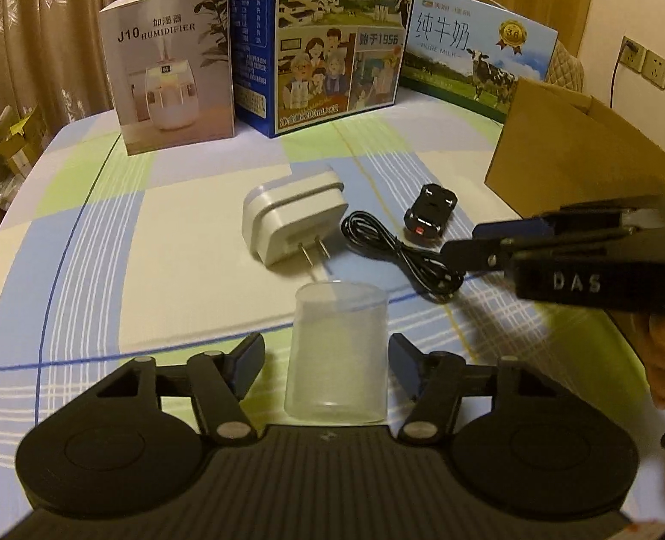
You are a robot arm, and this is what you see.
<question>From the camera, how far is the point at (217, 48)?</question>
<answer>24.3 centimetres</answer>
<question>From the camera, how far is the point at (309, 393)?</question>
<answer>13.4 centimetres</answer>
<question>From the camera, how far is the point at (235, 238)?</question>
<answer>23.1 centimetres</answer>
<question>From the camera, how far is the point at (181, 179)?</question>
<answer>27.3 centimetres</answer>
